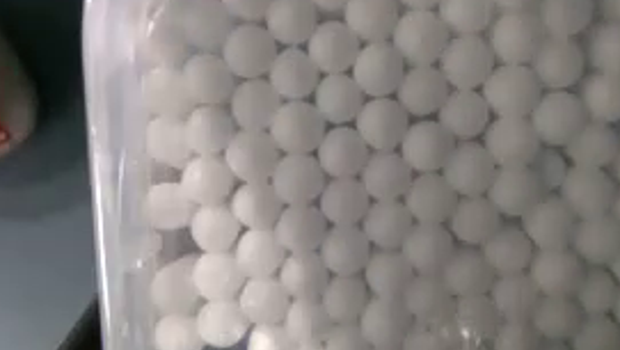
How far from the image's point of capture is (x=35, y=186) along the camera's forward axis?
238mm

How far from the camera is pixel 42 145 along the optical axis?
243 millimetres

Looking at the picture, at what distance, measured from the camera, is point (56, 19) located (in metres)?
0.266

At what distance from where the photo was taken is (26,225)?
0.764 ft
